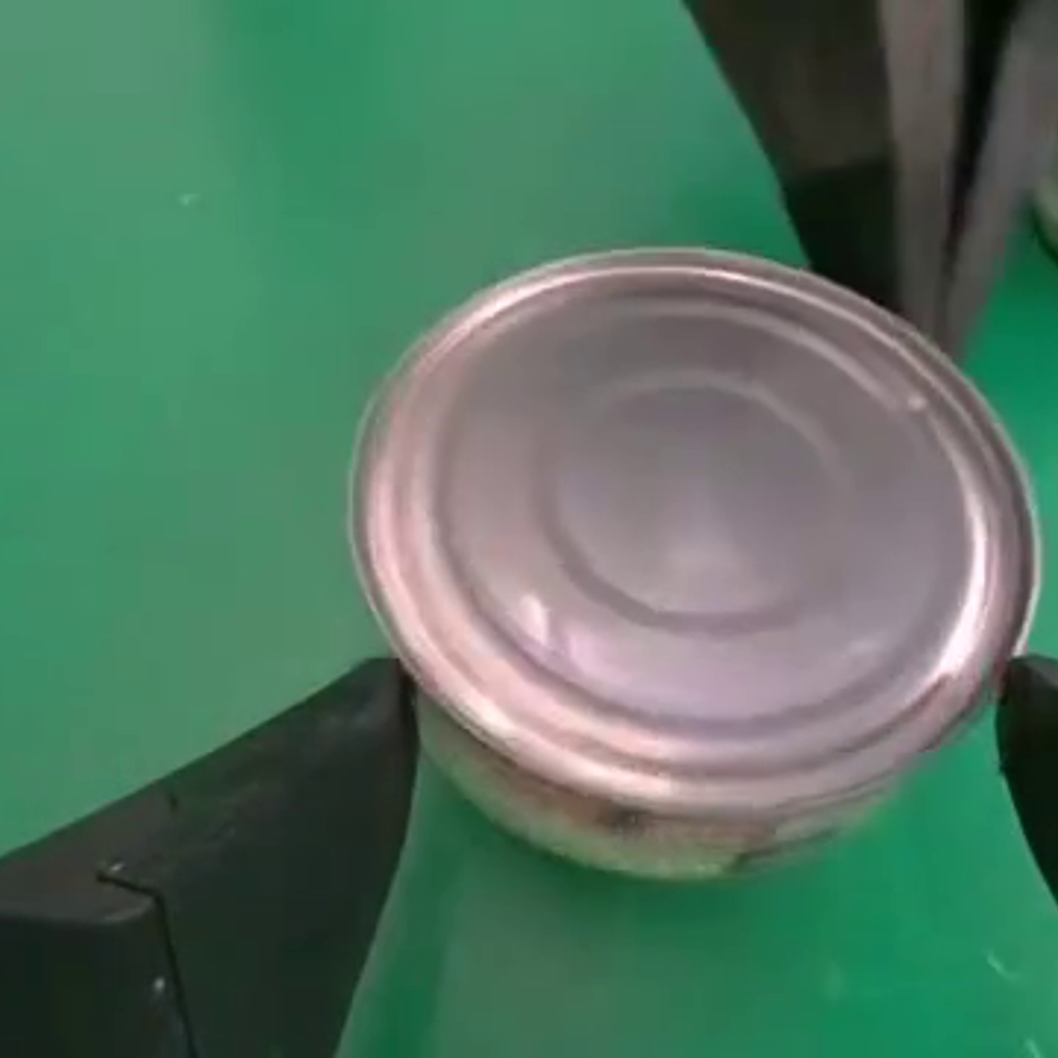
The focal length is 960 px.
Looking at the silver-lidded can, how wide is it? Answer: 80 millimeters
Range to the silver-lidded can? Answer: 114 millimeters
